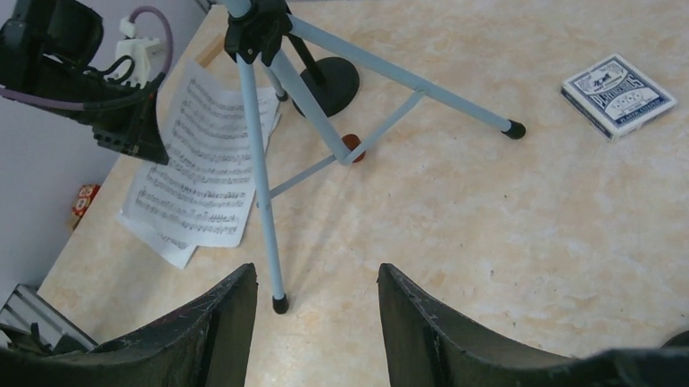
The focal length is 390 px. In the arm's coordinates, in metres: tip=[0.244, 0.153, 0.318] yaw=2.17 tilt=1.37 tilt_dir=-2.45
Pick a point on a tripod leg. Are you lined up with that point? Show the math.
Tripod leg: at (244, 67)
Where the gripper would land if lowered vertically: (435, 364)
Error right in the picture ≈ -0.094 m
Error up in the picture ≈ 0.211 m
Picture right, in the arm's axes = (cos(yaw), sin(yaw)) = (cos(2.17), sin(2.17)) = (-0.564, 0.826)
Picture up, in the arm's axes = (-sin(yaw), cos(yaw)) = (-0.826, -0.564)
Move = error right · picture right + error up · picture up = -0.094 · (-0.564, 0.826) + 0.211 · (-0.826, -0.564) = (-0.121, -0.197) m
New position = tip + move = (0.244, 0.153) + (-0.121, -0.197) = (0.123, -0.044) m
Distance to move = √((-0.121)² + (-0.197)²) = 0.231 m
Lined up (within 0.02 m)? 0.231 ≥ 0.02, so no
